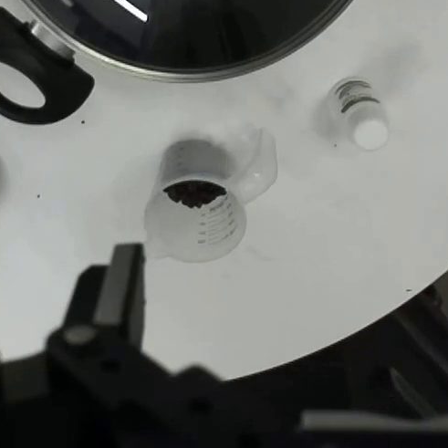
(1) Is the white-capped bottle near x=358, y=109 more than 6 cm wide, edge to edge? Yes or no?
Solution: no
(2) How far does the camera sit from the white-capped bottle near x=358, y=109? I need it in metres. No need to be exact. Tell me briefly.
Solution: In camera coordinates, the white-capped bottle near x=358, y=109 has a depth of 0.52 m.
